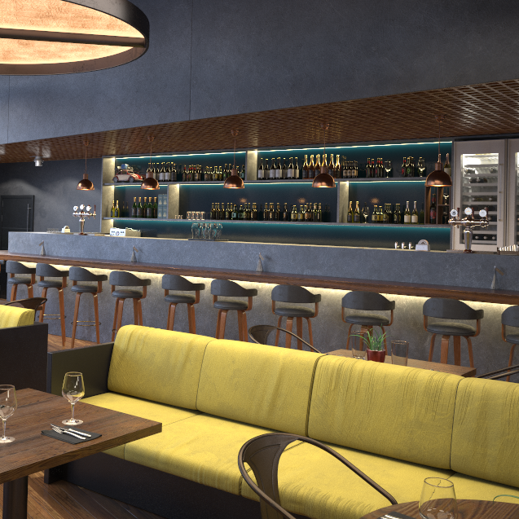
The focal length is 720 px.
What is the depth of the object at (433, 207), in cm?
876.1
